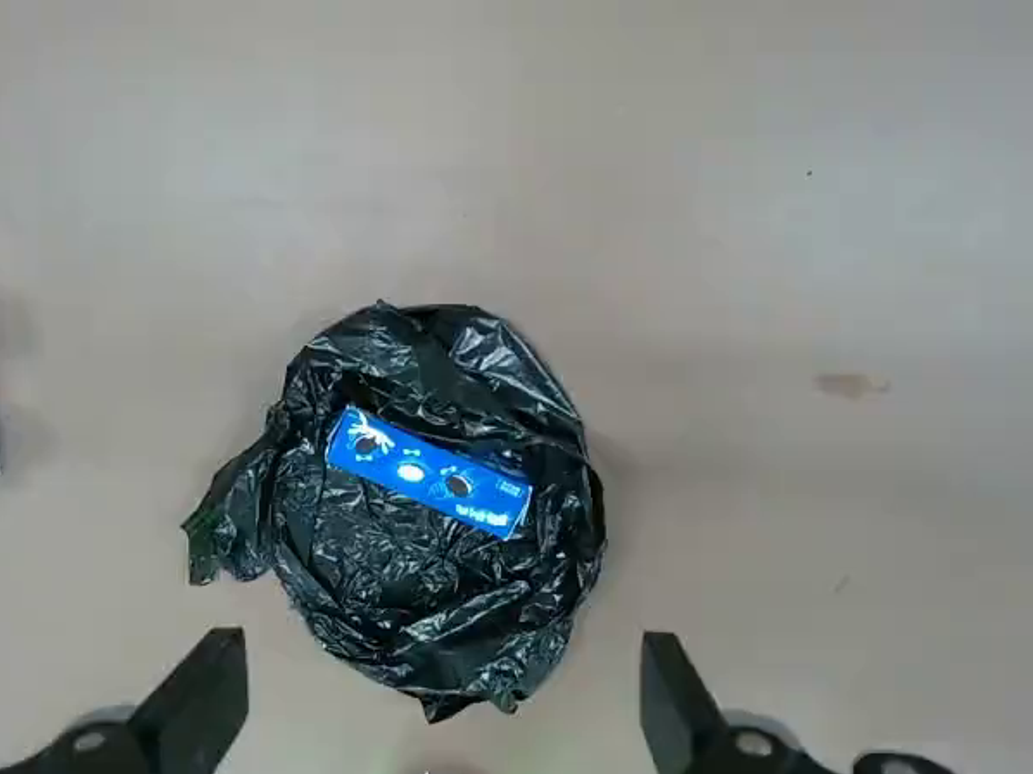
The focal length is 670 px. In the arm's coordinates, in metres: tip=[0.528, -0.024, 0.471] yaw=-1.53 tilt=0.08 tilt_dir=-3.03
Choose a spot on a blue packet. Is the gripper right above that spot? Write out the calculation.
Blue packet: at (489, 500)
Going straight down, the gripper lands at: (478, 389)
Error right in the image ≈ 0.009 m
Error up in the image ≈ -0.102 m
Image right, in the arm's axes = (cos(yaw), sin(yaw)) = (cos(-1.53), sin(-1.53)) = (0.041, -0.999)
Image up, in the arm's axes = (-sin(yaw), cos(yaw)) = (0.999, 0.041)
Move = error right × image right + error up × image up = 0.009 × (0.041, -0.999) + (-0.102) × (0.999, 0.041) = (-0.102, -0.013) m
Target = tip + move = (0.528, -0.024) + (-0.102, -0.013) = (0.426, -0.037) m
Distance to move = √((-0.102)² + (-0.013)²) = 0.103 m
Lined up (within 0.02 m)? 0.103 ≥ 0.02, so no
